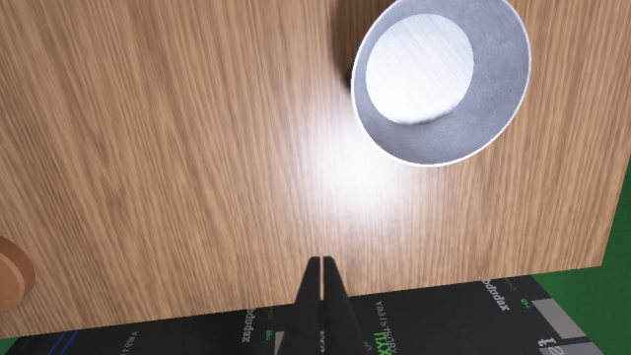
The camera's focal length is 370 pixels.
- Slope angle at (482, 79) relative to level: 64 degrees
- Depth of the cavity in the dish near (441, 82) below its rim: 5.0 cm
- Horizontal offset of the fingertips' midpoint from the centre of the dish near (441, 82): 10.4 cm
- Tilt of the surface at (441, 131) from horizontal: 65 degrees
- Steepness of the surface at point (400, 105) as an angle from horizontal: 0 degrees
